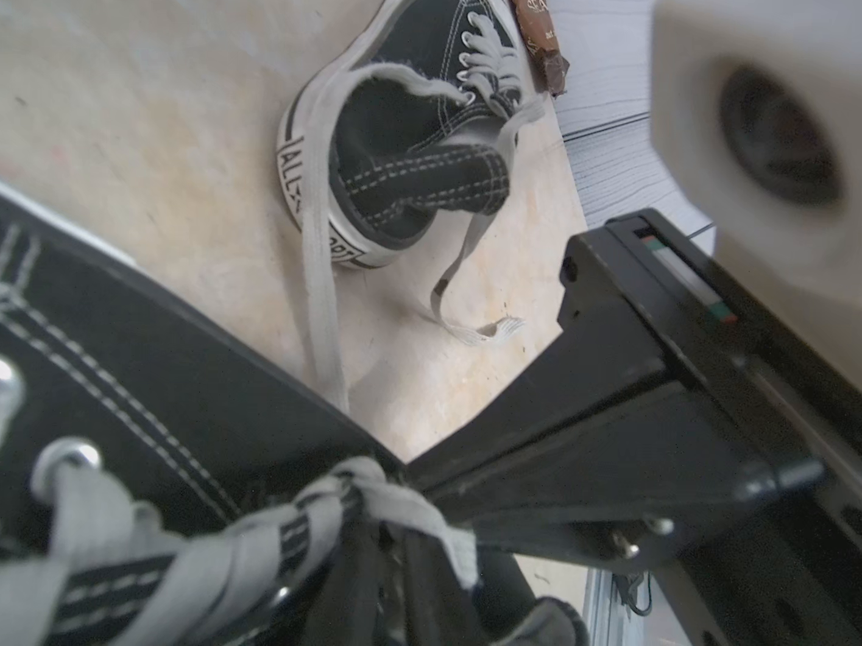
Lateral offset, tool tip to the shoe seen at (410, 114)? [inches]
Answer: 0.5 in right.
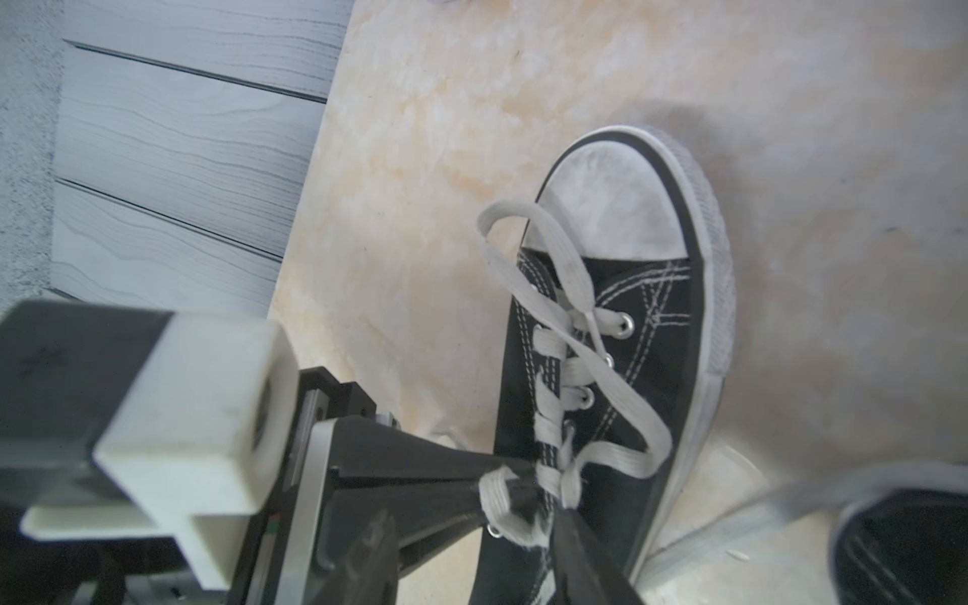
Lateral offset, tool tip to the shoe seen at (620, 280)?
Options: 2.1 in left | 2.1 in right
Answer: 2.1 in right
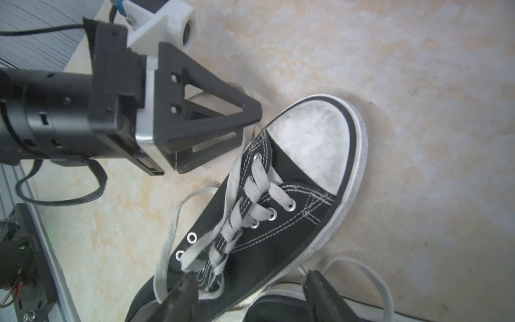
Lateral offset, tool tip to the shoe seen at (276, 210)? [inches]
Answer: 0.6 in right.
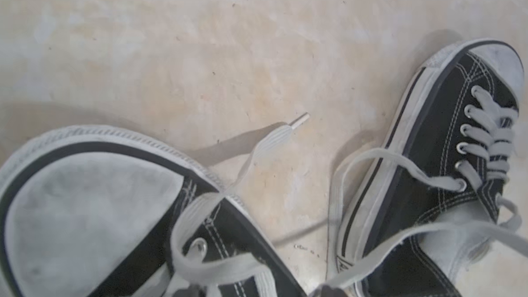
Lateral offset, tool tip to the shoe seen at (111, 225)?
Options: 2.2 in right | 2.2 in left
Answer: 2.2 in left
